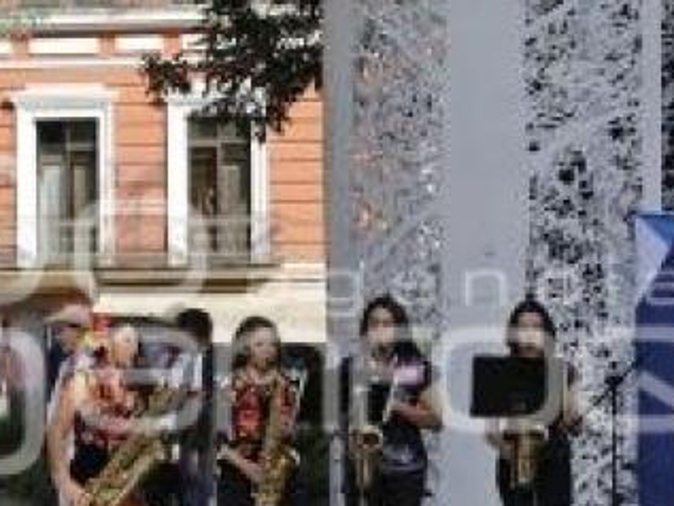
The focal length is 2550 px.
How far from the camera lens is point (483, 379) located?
1297cm

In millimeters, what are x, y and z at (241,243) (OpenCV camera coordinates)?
(-1723, -172, 45903)

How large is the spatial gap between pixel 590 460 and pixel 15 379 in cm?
2041

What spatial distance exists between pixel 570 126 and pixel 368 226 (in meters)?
1.47

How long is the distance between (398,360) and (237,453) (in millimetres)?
947

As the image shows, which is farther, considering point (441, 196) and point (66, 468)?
point (441, 196)

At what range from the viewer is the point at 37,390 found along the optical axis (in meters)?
29.9

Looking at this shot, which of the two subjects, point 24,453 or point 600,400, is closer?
point 600,400

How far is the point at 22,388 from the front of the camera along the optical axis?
33598 mm

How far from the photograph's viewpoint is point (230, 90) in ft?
85.6

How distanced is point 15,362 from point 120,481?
24.1 m

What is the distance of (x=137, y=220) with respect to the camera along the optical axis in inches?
1846

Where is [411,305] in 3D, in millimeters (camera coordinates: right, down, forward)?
(479, 336, 16427)

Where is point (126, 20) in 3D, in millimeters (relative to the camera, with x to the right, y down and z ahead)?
(-3801, -4202, 46091)

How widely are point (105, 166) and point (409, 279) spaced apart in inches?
1205

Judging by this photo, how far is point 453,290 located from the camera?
53.6 feet

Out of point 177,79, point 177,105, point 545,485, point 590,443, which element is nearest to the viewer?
point 545,485

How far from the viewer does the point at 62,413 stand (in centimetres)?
1329

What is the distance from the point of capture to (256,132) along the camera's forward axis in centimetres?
2709

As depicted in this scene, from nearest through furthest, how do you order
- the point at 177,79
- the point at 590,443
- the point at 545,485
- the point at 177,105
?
the point at 545,485 → the point at 590,443 → the point at 177,79 → the point at 177,105

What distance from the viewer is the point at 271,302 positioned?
45.4m

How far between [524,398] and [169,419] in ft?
5.95

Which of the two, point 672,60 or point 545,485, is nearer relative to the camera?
point 545,485
